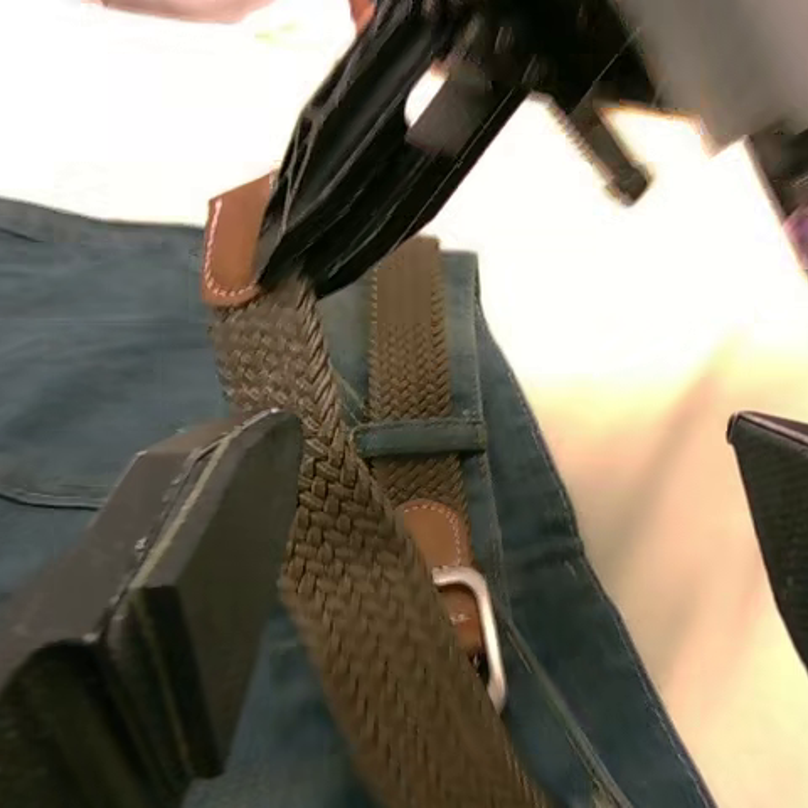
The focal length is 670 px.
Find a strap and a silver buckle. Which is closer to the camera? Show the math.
Strap: at (411, 707), depth: about 14.6 cm
Silver buckle: at (472, 584), depth: about 18.0 cm
Depths: 14.6 < 18.0
Answer: strap
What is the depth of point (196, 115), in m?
0.434
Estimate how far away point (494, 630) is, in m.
0.173
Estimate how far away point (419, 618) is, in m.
0.148
